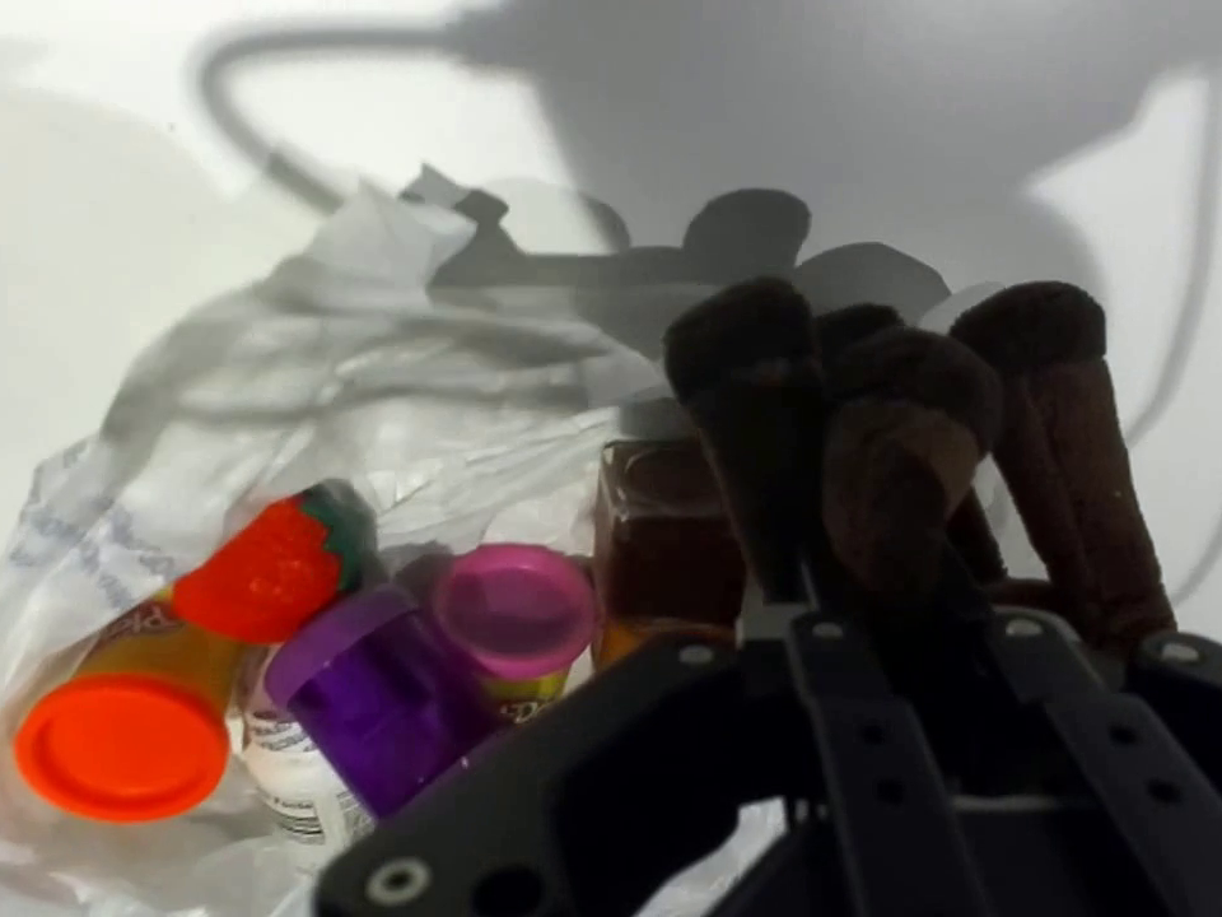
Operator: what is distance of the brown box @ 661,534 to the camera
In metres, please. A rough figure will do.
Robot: 0.27
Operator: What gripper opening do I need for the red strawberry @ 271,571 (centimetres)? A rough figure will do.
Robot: 3
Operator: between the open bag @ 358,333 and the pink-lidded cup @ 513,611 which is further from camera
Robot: pink-lidded cup
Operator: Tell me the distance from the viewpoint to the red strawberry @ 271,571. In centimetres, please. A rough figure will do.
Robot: 26
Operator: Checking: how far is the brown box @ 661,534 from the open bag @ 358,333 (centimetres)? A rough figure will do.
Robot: 10
